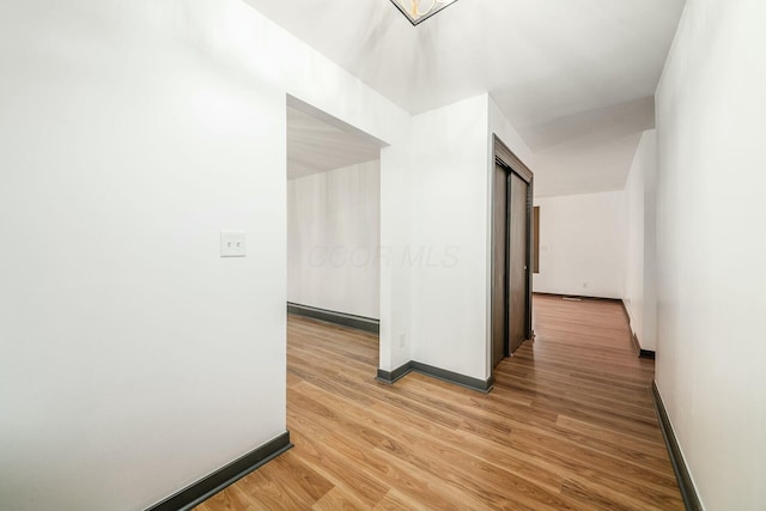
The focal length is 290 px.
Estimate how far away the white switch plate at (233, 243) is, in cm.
143.3
